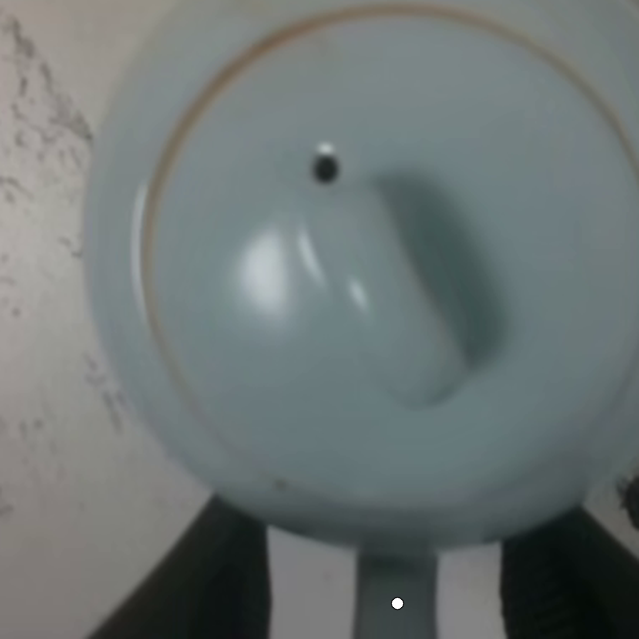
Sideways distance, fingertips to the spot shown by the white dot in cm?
It comes to 0.3 centimeters to the right.
